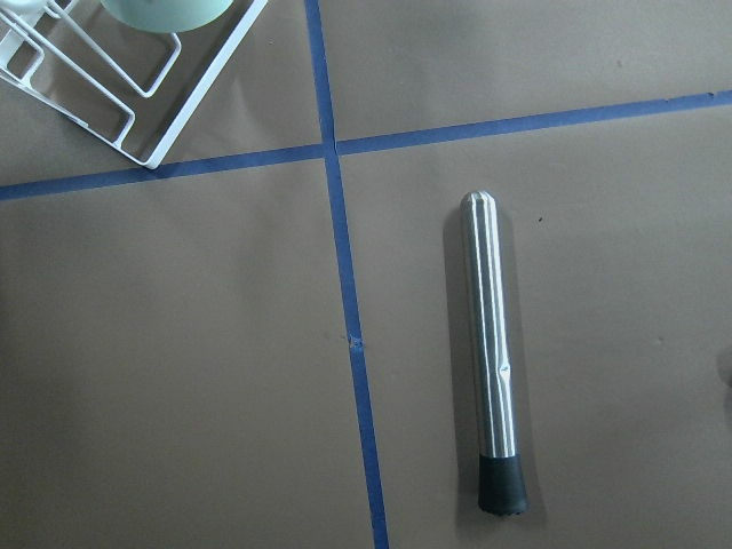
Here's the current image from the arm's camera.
What's the 3D distance pixel (161,432) to pixel (378,141)? -> 24.8 centimetres.
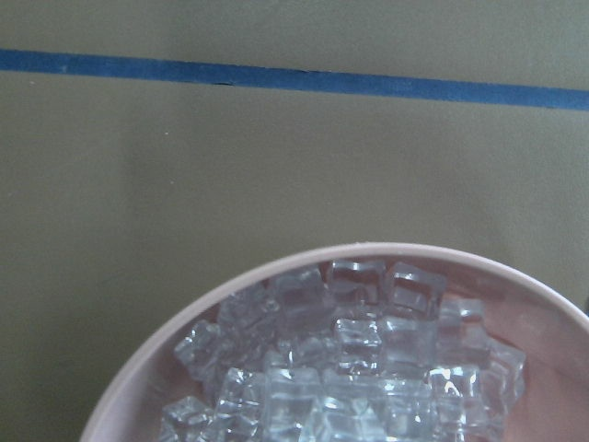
What's the 3D distance pixel (405,59) to pixel (303,16)? -> 5.6 centimetres.
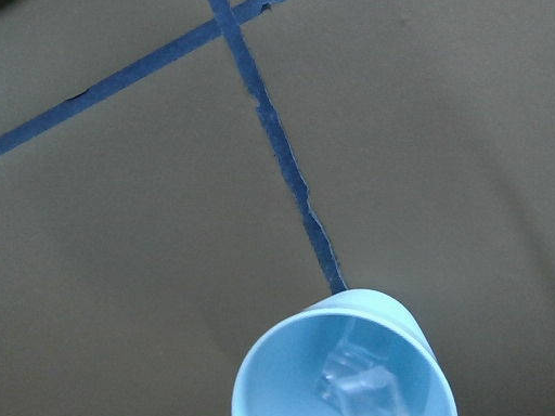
What's the 3D distance pixel (79,284) to pixel (30,38)? -> 14.3 centimetres.
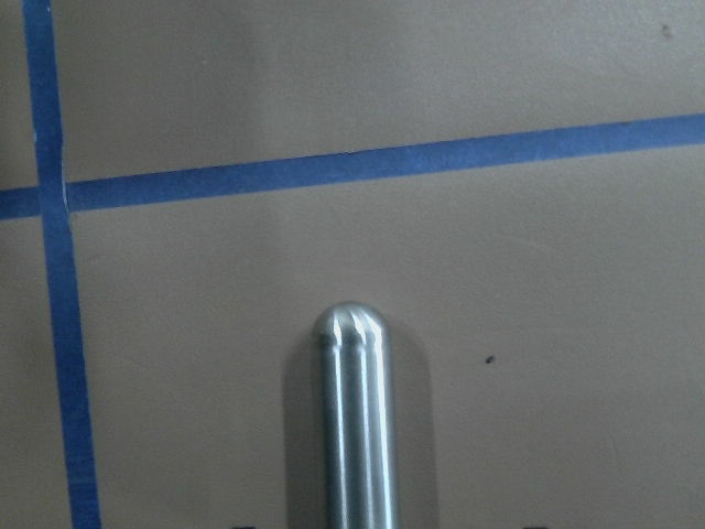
What's the 3D distance pixel (535,111) to pixel (359,148)? -> 5.9 centimetres.
